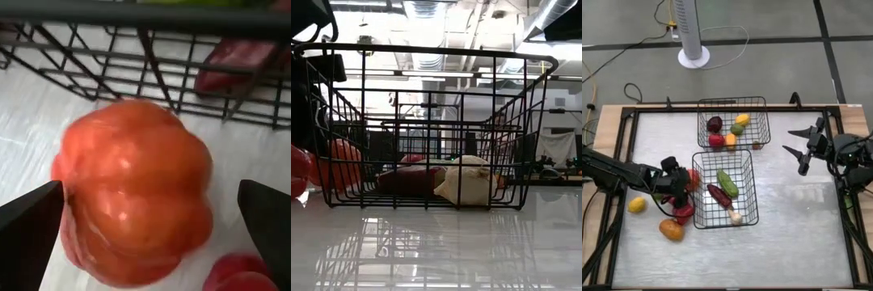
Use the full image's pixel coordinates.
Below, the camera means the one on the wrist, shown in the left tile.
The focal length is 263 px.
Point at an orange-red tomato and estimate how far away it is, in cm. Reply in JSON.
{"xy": [137, 190], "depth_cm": 8.6}
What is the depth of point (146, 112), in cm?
10.3
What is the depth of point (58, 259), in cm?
16.3
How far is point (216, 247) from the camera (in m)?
0.147
